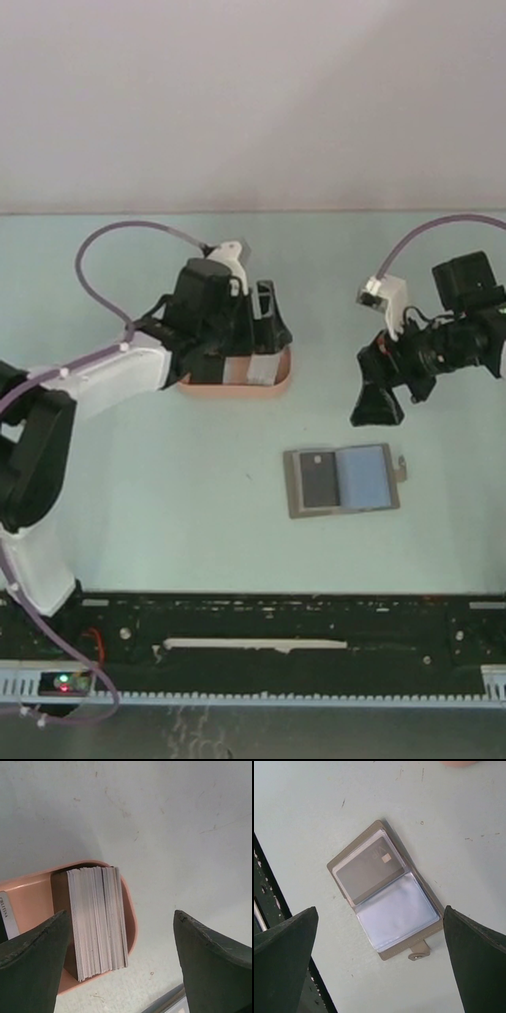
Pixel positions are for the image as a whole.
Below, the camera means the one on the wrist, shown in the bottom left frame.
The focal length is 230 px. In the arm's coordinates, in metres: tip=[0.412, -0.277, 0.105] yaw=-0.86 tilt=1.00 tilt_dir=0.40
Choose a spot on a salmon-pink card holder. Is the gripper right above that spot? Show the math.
Salmon-pink card holder: pixel (31, 897)
Spot straight below the gripper: (104, 912)
Gap right in the picture ≈ -0.051 m
Gap up in the picture ≈ 0.012 m
Picture right, in the arm's axes = (cos(yaw), sin(yaw)) = (cos(-0.86), sin(-0.86)) = (0.652, -0.758)
Picture up, in the arm's axes = (-sin(yaw), cos(yaw)) = (0.758, 0.652)
Move = gap right * picture right + gap up * picture up = -0.051 * (0.652, -0.758) + 0.012 * (0.758, 0.652) = (-0.024, 0.046) m
New position = tip + move = (0.412, -0.277) + (-0.024, 0.046) = (0.388, -0.231) m
Length of the move = sqrt((-0.024)^2 + 0.046^2) = 0.052 m
Lined up (within 0.02 m)? 0.052 >= 0.02, so no
